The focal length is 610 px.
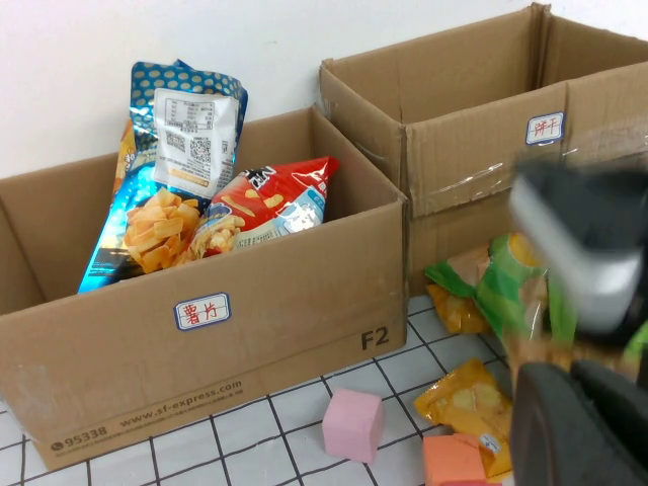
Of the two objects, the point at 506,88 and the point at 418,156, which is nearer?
the point at 418,156

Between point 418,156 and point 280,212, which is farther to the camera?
point 280,212

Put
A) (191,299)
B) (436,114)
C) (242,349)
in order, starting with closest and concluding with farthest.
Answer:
(191,299), (242,349), (436,114)

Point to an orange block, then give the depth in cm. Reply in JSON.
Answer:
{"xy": [451, 461], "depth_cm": 40.5}

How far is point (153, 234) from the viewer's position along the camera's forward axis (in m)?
0.503

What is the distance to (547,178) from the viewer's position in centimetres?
23.1

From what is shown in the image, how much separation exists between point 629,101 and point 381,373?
0.318m

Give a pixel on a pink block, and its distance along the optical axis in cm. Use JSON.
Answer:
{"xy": [353, 423], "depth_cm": 44.1}

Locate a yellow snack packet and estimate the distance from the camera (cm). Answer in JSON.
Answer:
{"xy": [471, 396], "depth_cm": 45.6}

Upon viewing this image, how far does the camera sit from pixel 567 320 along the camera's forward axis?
43.7 centimetres

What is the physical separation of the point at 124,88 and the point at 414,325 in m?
0.346

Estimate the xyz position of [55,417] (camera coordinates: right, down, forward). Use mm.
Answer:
(-190, 119, 442)

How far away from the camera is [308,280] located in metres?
0.454

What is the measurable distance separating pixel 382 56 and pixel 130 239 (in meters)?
0.315

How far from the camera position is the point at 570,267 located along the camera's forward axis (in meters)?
0.212

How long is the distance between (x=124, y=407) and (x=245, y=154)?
273 millimetres

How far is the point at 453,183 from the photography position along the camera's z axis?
51.7 cm

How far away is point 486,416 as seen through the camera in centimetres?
43.9

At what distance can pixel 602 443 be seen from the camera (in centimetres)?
8.2

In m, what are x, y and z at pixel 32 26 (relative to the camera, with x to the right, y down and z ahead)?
(-0.242, -0.190, 0.519)
